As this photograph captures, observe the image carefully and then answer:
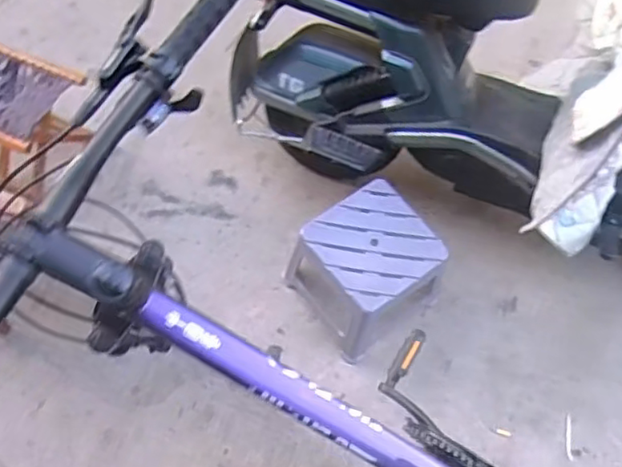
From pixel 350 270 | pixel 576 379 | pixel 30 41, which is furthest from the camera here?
pixel 30 41

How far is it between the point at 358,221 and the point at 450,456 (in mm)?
528

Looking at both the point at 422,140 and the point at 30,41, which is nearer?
the point at 422,140

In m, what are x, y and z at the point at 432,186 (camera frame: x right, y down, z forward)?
(0.309, -0.119, 1.581)

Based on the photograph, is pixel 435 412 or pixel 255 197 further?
pixel 255 197

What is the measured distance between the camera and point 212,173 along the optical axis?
63.67 inches

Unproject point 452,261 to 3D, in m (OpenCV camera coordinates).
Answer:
(0.356, 0.071, 1.564)

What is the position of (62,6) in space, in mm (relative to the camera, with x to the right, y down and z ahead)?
(-686, -629, 1709)

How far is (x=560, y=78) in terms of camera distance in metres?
1.548

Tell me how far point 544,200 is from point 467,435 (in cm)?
55.9

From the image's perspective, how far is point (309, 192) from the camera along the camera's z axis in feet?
5.438

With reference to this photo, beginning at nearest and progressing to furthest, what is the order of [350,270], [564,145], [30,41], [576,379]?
[564,145] < [350,270] < [576,379] < [30,41]

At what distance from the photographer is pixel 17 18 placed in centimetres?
171.9

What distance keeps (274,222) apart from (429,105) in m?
0.516

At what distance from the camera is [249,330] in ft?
4.856

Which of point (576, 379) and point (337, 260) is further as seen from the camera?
point (576, 379)

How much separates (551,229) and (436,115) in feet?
1.094

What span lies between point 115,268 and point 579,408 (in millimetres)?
1234

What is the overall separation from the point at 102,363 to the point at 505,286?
0.978 metres

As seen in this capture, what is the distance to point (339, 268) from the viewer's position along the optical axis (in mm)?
1301

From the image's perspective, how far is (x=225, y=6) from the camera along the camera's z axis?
59.5 cm

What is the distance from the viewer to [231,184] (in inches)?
63.39

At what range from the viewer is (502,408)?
1.420m
